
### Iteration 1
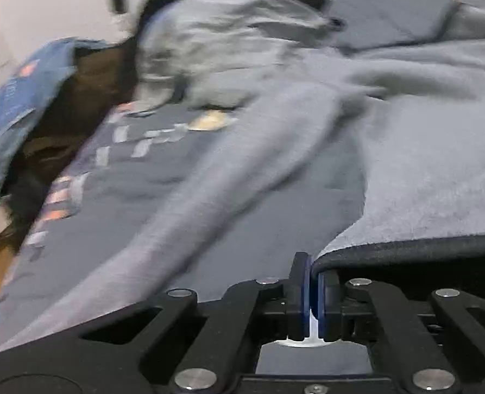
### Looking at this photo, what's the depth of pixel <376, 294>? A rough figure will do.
That's 10 cm.

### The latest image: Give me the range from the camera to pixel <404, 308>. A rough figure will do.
Pixel <404, 308> sits about 9 cm away.

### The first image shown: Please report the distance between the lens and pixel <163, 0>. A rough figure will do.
79 cm.


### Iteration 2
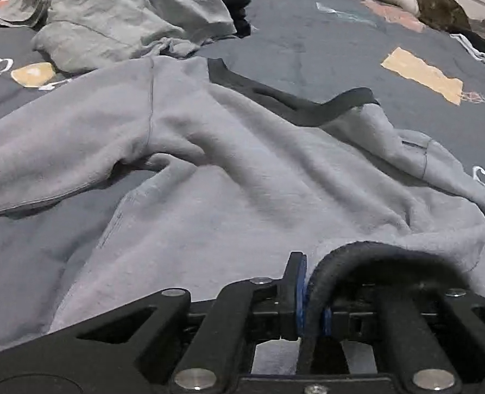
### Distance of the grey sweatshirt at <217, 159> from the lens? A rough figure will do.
It's about 38 cm away.

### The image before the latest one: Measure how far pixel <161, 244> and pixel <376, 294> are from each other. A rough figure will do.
About 28 cm apart.

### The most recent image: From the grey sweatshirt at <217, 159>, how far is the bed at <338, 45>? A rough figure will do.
It's about 52 cm.


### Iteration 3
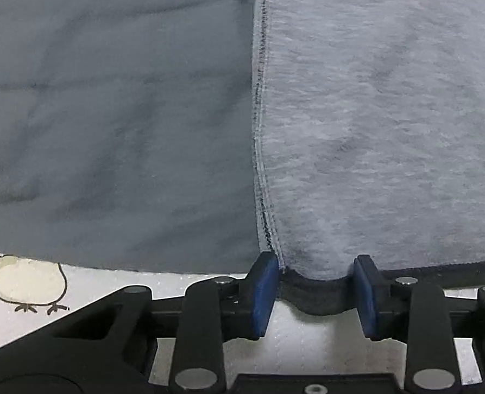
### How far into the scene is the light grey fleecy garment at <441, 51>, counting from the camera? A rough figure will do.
The camera is 17 cm from the light grey fleecy garment at <441, 51>.

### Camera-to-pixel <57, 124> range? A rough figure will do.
I'd say 16 cm.

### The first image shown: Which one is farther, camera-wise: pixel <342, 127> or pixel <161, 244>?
Pixel <342, 127> is the farther one.


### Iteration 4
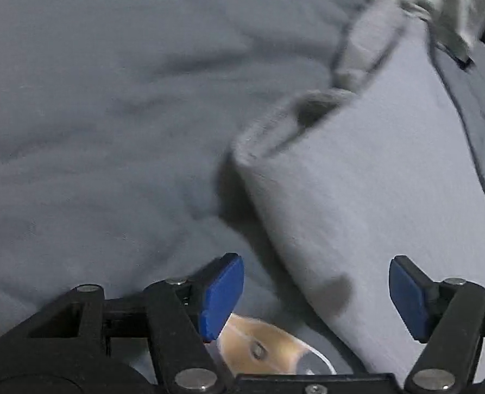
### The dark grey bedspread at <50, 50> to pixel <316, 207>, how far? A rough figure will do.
roughly 12 cm

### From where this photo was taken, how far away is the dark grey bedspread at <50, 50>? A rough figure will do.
That's 13 cm.

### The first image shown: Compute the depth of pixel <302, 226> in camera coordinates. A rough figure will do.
It's 34 cm away.

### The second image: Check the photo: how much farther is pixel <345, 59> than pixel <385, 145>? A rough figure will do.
Just about 30 cm.

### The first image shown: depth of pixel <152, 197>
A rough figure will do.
Its depth is about 48 cm.

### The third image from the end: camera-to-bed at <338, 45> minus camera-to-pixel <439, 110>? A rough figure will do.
Around 12 cm, I think.

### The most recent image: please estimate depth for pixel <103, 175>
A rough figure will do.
Looks like 14 cm.

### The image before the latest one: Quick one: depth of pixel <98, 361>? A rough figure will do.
Pixel <98, 361> sits about 7 cm away.

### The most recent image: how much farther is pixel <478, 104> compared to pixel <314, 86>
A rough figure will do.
Around 33 cm deeper.

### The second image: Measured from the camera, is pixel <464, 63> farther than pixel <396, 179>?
yep

